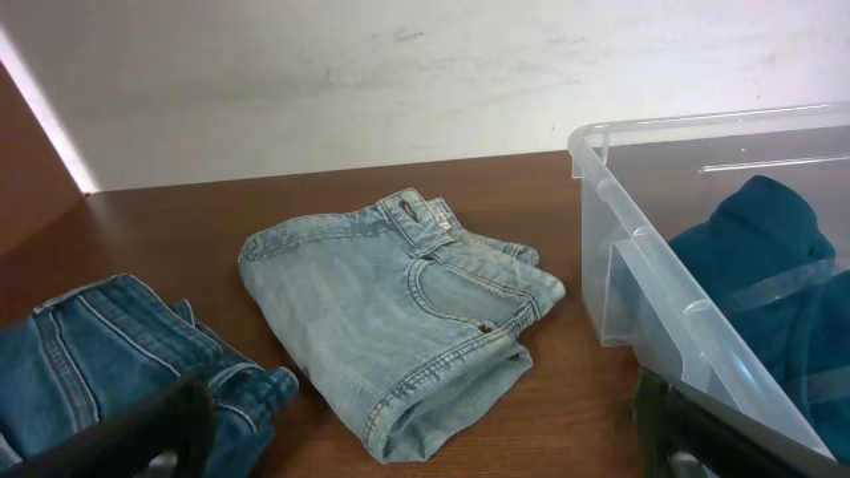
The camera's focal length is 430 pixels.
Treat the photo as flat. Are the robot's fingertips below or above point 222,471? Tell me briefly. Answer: The robot's fingertips appear above point 222,471 in the photo.
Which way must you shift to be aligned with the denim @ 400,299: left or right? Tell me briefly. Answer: Pretty sure it's left.
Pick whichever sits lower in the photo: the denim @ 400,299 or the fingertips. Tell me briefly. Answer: In the photo, the fingertips appear lower than the denim @ 400,299.
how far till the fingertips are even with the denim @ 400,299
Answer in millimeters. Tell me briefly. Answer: Still 208 mm.
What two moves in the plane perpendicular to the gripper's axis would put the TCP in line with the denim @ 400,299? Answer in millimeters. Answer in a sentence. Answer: Move the gripper 20 mm to the left and 115 mm down.
